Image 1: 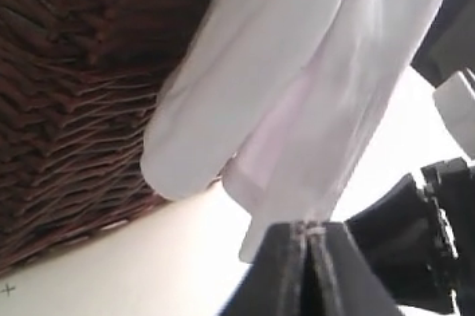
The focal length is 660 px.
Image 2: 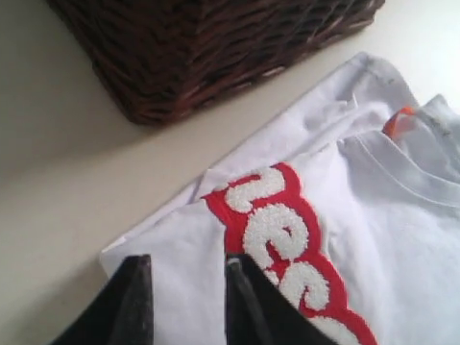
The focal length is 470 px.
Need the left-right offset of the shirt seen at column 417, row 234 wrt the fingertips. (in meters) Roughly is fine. 0.17 m to the right
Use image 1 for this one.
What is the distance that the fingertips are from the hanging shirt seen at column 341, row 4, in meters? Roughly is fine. ~0.20 m
